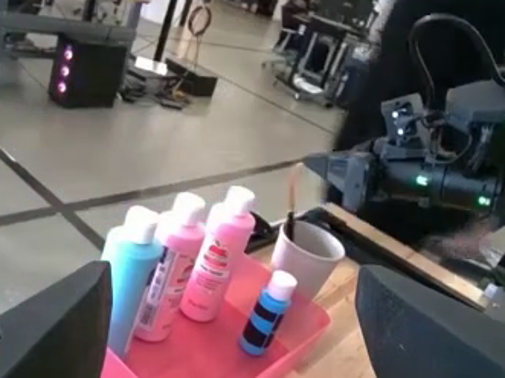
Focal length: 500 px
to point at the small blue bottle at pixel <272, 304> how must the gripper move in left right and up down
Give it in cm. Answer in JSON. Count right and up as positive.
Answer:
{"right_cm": 7.6, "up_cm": -21.8}
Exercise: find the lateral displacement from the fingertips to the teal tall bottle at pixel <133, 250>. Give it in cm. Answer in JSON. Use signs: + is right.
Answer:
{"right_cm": -5.8}
